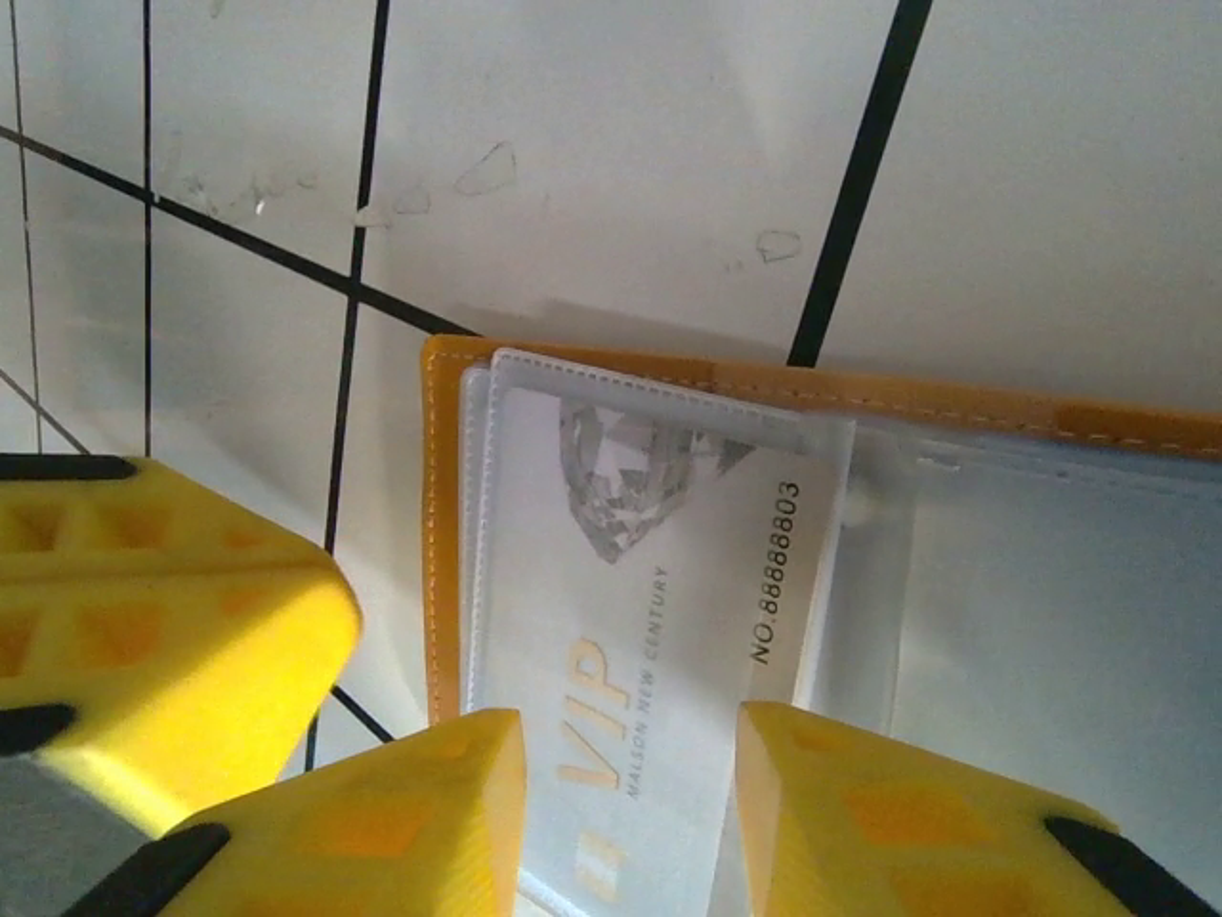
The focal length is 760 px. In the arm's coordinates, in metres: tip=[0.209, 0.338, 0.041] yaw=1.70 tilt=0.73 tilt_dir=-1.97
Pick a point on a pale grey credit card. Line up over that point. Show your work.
Pale grey credit card: pixel (652, 539)
Going straight down, the gripper lands at: (700, 697)
Error right in the picture ≈ -0.007 m
Error up in the picture ≈ 0.022 m
Picture right, in the arm's axes = (cos(yaw), sin(yaw)) = (cos(1.70), sin(1.70)) = (-0.129, 0.992)
Picture up, in the arm's axes = (-sin(yaw), cos(yaw)) = (-0.992, -0.129)
Move = error right · picture right + error up · picture up = -0.007 · (-0.129, 0.992) + 0.022 · (-0.992, -0.129) = (-0.021, -0.010) m
New position = tip + move = (0.209, 0.338) + (-0.021, -0.010) = (0.188, 0.328) m
Distance to move = √((-0.021)² + (-0.010)²) = 0.023 m
Lined up to begin with (within 0.02 m)? 0.023 ≥ 0.02, so no
